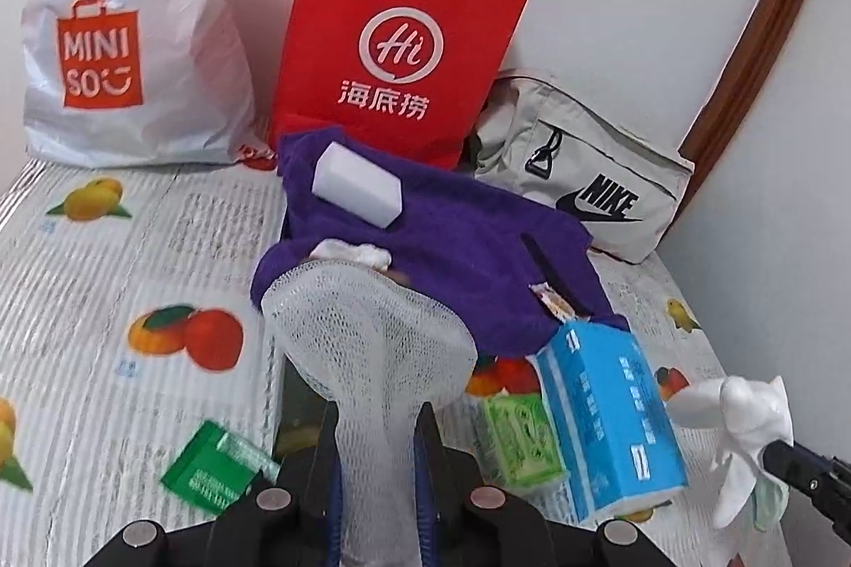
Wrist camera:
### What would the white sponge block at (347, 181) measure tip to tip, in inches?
3.5 inches

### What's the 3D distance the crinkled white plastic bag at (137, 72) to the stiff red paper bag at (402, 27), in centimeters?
25.1 centimeters

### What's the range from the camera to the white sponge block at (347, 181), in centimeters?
37.4 centimeters

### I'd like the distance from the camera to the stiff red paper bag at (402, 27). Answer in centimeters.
36.7 centimeters

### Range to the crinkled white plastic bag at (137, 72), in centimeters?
28.0 centimeters

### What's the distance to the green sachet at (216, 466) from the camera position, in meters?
0.231 meters

